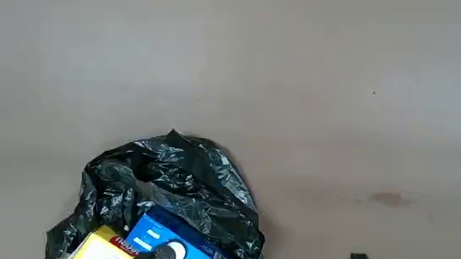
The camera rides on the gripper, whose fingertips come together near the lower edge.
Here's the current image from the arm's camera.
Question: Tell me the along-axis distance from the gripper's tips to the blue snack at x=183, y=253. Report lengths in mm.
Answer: Approximately 367 mm.

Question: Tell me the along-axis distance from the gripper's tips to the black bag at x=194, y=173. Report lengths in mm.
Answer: Approximately 334 mm.

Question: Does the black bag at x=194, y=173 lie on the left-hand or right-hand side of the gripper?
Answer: The answer is left.

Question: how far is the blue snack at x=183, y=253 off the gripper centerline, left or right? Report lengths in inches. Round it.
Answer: Something like 6 in to the left.

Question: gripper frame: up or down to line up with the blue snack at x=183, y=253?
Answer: Move the gripper down.

